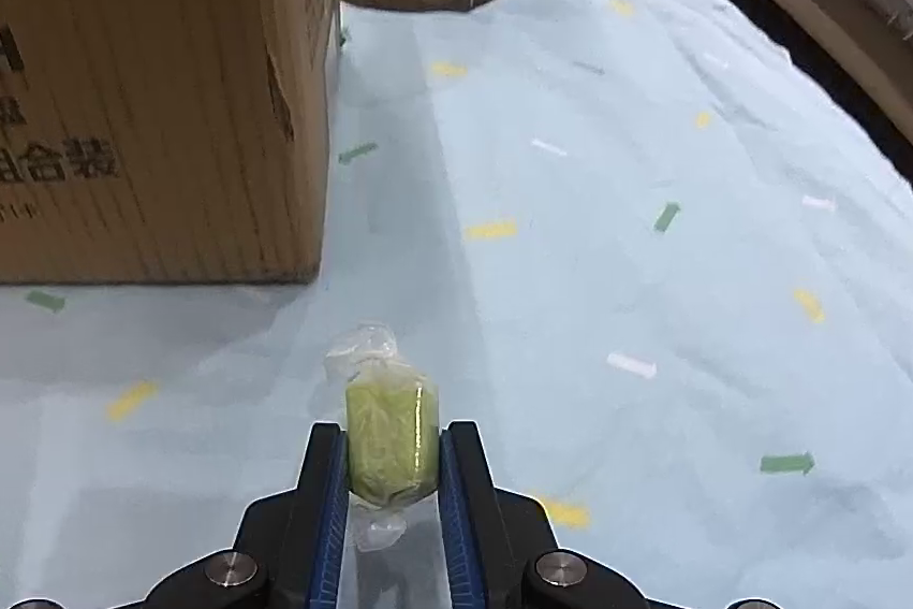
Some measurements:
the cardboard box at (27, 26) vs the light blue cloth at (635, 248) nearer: The cardboard box
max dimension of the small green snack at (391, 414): 2.7 centimeters
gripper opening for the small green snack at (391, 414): 1.6 centimeters
